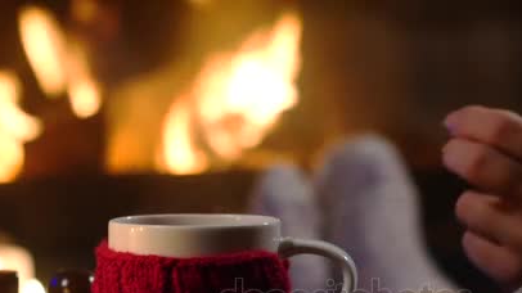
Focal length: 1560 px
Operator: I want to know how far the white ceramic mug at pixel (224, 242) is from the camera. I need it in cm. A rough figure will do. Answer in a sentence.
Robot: The white ceramic mug at pixel (224, 242) lies at roughly 74 cm from the camera.
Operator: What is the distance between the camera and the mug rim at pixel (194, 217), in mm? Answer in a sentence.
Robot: The z-distance from the camera to the mug rim at pixel (194, 217) is 776 mm.
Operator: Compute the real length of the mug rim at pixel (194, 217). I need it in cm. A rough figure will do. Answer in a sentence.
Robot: The object referred to as the mug rim at pixel (194, 217) is roughly 8 cm long.
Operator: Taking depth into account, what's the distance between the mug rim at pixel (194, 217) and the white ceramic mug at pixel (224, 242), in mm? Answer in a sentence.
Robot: From the mug rim at pixel (194, 217) to the white ceramic mug at pixel (224, 242) it is 45 mm.
